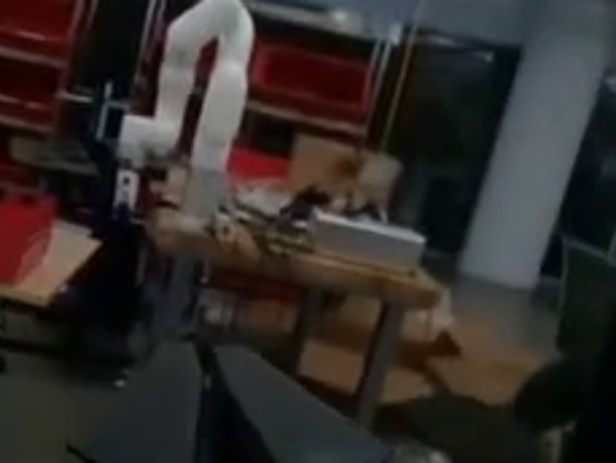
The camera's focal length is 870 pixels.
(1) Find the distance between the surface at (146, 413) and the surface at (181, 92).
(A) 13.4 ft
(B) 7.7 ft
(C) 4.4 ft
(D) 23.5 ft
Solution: B
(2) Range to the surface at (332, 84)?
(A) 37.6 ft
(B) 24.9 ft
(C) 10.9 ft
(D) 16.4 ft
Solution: D
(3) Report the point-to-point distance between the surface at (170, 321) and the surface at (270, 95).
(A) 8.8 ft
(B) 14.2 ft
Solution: A
